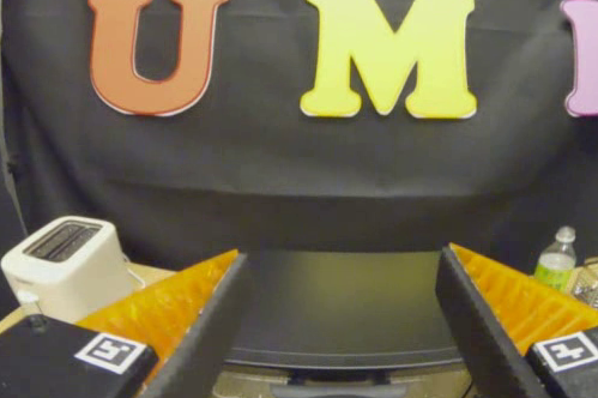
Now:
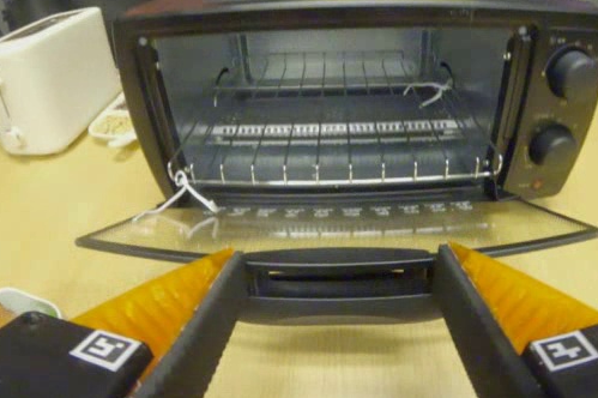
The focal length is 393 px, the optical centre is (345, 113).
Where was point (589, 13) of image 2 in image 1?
hidden
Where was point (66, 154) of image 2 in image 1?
hidden
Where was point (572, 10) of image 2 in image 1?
hidden
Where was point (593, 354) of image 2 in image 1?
on the gripper
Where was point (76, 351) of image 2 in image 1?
on the gripper
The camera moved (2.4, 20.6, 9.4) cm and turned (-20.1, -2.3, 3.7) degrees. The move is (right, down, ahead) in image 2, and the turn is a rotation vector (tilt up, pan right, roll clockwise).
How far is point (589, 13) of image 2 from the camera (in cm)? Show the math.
Match in image 1: hidden, so can't triangulate
Depth by eye ≈ 20.8 cm
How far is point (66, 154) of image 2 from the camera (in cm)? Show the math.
Match in image 1: hidden, so can't triangulate
Depth by eye ≈ 38.1 cm
